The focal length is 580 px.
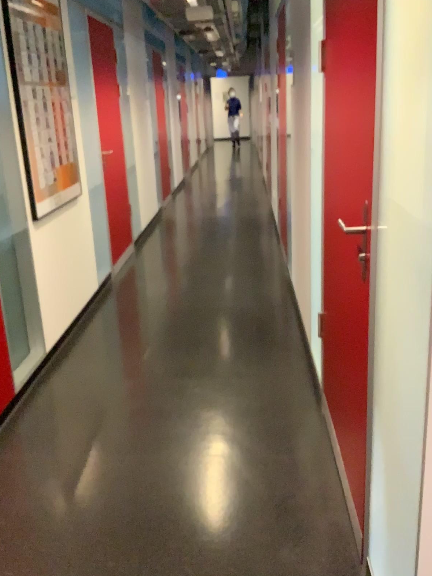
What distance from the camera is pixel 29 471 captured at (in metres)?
2.41

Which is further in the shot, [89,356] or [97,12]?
[97,12]

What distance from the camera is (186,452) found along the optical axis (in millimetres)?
2489

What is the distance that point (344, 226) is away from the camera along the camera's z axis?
212 cm

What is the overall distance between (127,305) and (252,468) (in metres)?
2.19

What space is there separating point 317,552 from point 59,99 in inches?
114

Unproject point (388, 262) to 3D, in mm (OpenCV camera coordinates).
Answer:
(406, -62, 1392)

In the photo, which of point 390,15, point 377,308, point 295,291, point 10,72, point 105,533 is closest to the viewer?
point 390,15

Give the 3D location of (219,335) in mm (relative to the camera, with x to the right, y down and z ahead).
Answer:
(22, 300, 3714)

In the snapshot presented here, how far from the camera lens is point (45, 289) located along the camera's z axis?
3303 millimetres

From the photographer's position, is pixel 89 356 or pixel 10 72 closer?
pixel 10 72

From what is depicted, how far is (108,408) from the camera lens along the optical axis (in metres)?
2.87

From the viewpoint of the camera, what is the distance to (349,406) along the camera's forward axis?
7.39ft

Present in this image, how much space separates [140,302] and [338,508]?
2.54 m

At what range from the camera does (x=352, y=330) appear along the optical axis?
2.17 metres

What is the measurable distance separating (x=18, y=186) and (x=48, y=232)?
1.39ft

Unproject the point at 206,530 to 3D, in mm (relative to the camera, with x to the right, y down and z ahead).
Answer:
(-35, 831, 2034)

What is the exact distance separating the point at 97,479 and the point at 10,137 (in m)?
1.74

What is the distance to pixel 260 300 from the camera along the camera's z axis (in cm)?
430

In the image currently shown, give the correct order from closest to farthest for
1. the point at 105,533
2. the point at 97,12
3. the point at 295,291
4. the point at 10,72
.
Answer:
the point at 105,533 → the point at 10,72 → the point at 295,291 → the point at 97,12

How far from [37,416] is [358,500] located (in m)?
1.53

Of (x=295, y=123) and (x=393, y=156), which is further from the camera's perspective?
(x=295, y=123)

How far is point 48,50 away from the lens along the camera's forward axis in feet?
11.0
